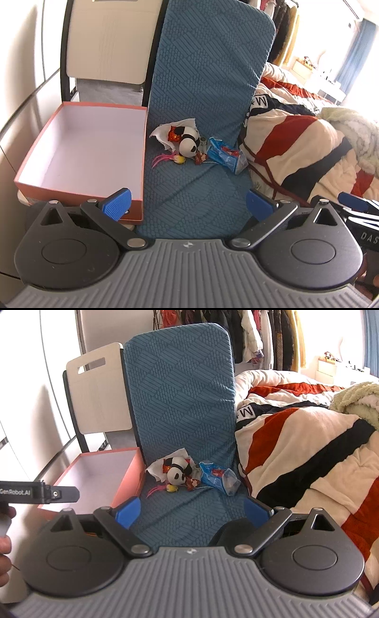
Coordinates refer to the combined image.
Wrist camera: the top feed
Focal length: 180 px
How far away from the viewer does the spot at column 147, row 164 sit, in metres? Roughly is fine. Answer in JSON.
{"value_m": 0.53}
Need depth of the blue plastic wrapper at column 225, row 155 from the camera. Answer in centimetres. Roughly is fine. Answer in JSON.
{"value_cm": 57}
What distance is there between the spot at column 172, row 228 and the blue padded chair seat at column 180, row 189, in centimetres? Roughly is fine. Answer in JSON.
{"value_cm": 12}
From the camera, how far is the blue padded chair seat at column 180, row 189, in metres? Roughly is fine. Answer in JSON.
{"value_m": 0.49}
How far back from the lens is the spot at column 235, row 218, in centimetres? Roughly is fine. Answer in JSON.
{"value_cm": 46}
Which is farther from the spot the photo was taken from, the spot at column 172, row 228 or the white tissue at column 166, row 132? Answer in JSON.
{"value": "white tissue at column 166, row 132"}
